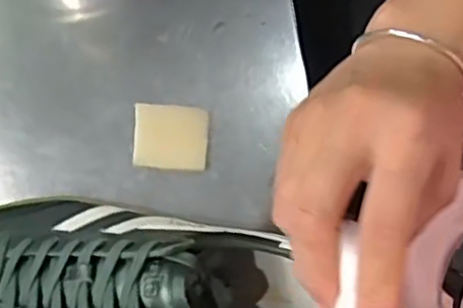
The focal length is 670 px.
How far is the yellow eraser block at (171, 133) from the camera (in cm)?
52.7
